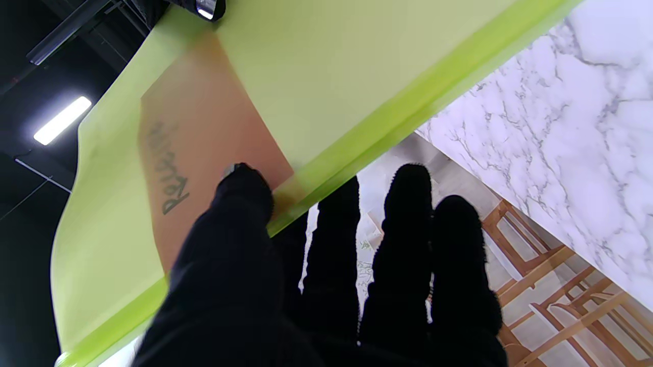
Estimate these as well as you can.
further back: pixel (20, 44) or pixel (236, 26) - pixel (20, 44)
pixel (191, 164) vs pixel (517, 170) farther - pixel (517, 170)
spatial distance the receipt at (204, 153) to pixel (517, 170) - 14.6 in
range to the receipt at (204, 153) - 6.1 in
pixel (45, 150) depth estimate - 104.7 in
